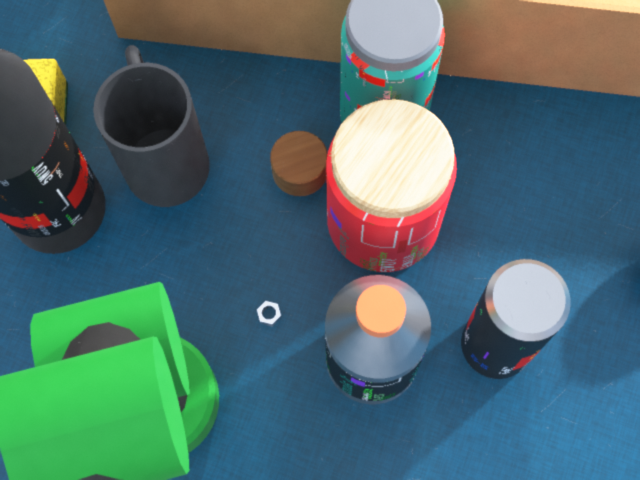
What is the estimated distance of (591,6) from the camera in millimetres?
705

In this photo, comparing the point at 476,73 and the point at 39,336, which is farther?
the point at 476,73

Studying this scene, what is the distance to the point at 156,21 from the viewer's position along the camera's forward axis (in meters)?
0.804

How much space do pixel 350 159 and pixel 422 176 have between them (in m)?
0.048

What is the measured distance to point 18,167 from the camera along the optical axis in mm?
628

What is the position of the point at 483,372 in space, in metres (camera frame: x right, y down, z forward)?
(0.119, 0.096, 0.730)

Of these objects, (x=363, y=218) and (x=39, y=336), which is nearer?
(x=39, y=336)

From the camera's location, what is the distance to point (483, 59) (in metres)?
0.792

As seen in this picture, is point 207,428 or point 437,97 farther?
point 437,97

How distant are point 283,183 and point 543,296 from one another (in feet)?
0.780

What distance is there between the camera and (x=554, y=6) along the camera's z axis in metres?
0.709

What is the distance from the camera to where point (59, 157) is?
66.3 cm

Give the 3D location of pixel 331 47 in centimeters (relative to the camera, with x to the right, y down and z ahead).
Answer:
(0.9, -15.4, 80.6)

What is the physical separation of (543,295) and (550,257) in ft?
0.506

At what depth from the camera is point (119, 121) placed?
75.2 cm

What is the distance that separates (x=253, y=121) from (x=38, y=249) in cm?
19.7

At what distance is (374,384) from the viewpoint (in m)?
0.661
